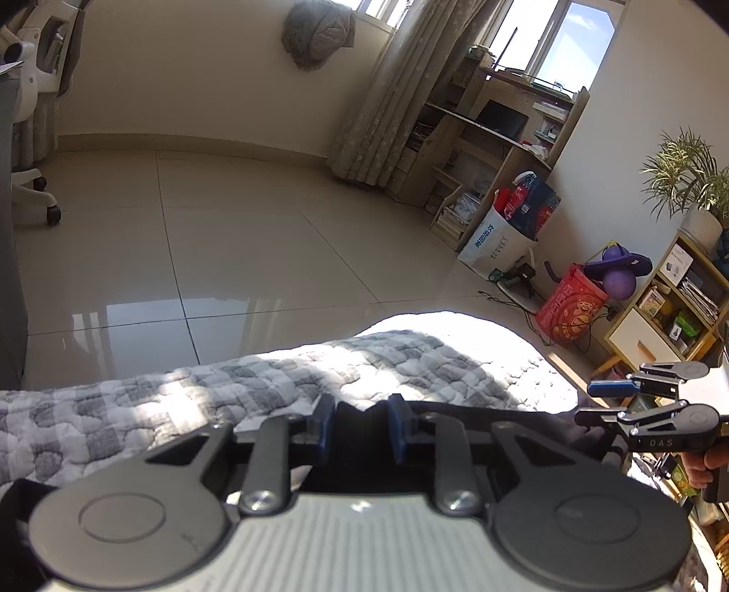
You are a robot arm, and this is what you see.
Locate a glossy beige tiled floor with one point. (x=237, y=237)
